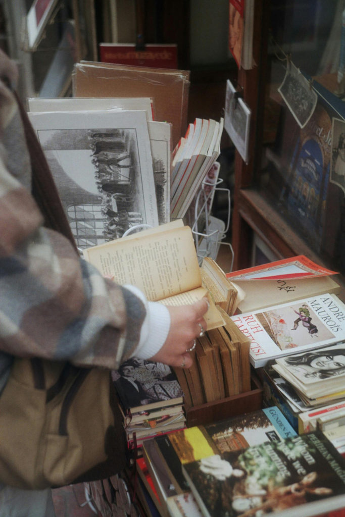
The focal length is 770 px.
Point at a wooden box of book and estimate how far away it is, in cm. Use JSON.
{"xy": [227, 406], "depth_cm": 113.3}
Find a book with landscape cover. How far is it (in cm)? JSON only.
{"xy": [219, 440], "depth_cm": 106.9}
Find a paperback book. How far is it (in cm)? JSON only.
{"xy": [146, 385], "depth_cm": 113.0}
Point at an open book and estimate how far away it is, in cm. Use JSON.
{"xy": [157, 266], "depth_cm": 114.0}
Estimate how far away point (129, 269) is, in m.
1.141
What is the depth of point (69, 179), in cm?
128.6
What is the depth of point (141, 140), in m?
1.243
